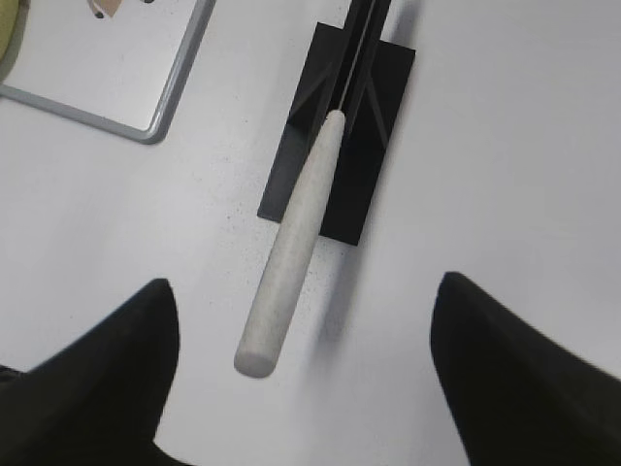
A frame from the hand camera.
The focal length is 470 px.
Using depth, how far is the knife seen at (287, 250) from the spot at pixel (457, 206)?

19 centimeters.

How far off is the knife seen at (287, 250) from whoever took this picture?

21 centimeters.

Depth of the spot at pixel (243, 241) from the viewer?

36 centimeters.

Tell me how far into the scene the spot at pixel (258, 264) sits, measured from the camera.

36 centimeters.

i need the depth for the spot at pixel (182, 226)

36 centimeters.

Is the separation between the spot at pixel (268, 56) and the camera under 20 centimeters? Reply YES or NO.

NO.

